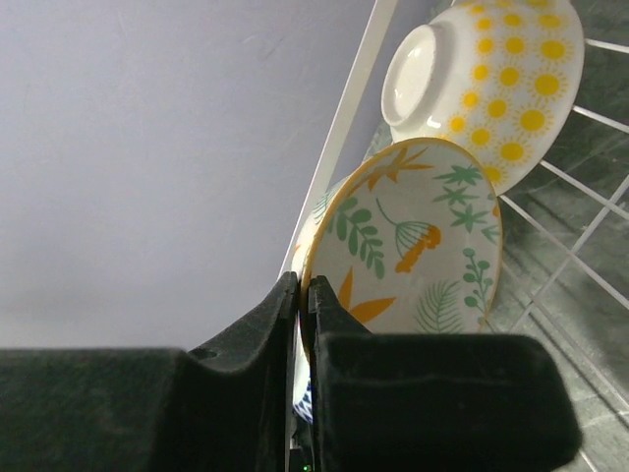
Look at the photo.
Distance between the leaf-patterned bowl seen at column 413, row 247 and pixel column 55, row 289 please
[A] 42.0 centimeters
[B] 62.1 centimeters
B
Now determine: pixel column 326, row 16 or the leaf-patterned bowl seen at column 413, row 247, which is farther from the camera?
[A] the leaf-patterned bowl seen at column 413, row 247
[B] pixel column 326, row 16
B
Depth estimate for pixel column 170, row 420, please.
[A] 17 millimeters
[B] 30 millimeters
B
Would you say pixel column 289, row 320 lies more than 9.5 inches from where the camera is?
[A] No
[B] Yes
A
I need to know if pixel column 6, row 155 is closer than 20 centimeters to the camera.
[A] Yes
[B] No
B
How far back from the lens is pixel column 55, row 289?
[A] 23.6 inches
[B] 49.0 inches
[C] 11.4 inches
A
